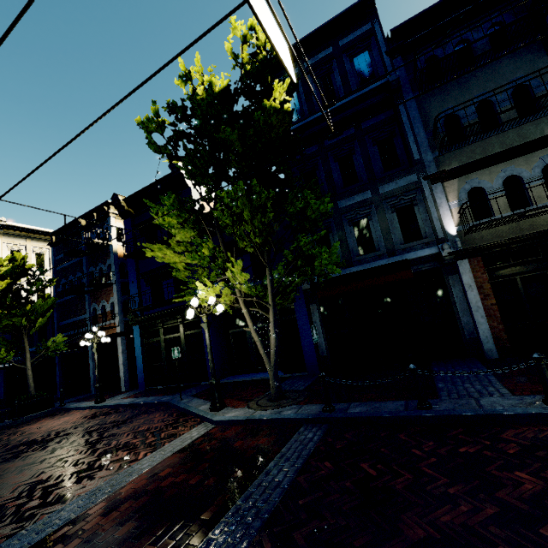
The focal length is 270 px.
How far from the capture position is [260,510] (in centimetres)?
358

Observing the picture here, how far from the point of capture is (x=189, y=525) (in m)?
3.56

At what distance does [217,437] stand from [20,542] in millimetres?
3379

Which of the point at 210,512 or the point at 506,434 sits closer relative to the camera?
the point at 210,512

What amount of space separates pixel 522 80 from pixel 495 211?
14.1 ft

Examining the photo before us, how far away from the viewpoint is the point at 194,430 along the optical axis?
283 inches

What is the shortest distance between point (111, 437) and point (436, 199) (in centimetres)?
1284

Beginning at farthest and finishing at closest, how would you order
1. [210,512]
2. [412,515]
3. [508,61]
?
[508,61]
[210,512]
[412,515]

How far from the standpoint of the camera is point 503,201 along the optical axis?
8828 mm

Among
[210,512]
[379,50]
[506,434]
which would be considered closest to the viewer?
[210,512]

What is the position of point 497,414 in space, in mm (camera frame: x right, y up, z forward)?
(3834, -2412, 4691)

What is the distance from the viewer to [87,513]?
4273mm

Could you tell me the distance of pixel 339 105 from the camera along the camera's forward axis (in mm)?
11086

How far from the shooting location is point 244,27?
312 inches

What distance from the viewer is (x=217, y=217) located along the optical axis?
775 cm

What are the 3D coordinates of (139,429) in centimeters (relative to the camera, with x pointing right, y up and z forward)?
(-406, -467, 824)

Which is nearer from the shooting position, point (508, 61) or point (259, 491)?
point (259, 491)

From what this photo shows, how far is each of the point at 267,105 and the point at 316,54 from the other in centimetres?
720

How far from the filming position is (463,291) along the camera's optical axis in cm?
894

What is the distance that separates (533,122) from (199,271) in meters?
11.8

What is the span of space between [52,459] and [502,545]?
930cm

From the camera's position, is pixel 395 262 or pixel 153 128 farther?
pixel 395 262

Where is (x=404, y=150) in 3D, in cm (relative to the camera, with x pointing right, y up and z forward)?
(502, 476, 1054)
